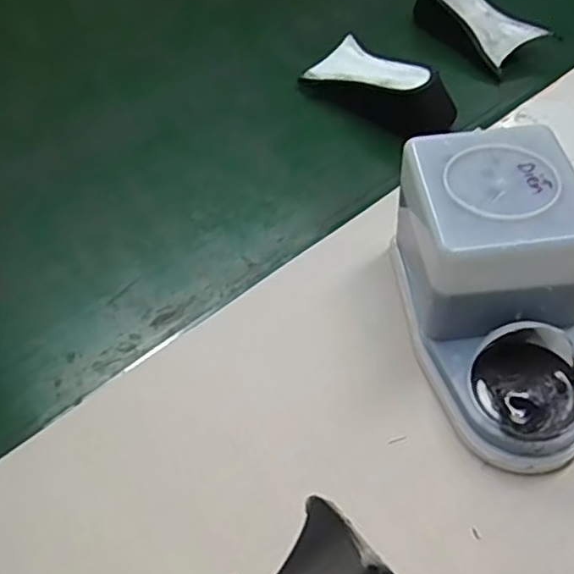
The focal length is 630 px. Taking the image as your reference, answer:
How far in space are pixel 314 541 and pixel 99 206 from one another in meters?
0.41

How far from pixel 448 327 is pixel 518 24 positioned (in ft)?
1.45

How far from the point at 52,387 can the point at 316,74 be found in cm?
40.0

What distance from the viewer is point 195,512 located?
354 mm

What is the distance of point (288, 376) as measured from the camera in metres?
0.40

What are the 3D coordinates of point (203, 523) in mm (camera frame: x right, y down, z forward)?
(-46, 132, 350)

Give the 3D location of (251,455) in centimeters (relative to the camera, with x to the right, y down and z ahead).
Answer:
(-2.1, 10.0, 37.4)

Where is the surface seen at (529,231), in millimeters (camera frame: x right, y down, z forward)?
(131, -30, 337)

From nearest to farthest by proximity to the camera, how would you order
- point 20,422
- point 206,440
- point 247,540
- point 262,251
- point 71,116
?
point 247,540 → point 206,440 → point 20,422 → point 262,251 → point 71,116

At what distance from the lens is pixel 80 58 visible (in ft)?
2.47

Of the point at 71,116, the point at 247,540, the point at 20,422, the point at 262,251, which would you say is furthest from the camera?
the point at 71,116

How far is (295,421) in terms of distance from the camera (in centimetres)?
38.6

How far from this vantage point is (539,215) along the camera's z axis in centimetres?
34.4

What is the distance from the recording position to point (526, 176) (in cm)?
36.8

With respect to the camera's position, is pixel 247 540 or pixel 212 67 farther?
pixel 212 67

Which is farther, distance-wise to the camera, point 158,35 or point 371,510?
point 158,35

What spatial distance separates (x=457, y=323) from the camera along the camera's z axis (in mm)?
372

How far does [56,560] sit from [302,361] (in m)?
0.18

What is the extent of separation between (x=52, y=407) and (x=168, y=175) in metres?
0.24

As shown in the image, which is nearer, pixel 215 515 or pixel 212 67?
pixel 215 515

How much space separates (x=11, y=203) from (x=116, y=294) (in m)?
0.16

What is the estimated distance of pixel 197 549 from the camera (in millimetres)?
340

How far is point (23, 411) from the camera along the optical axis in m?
0.43
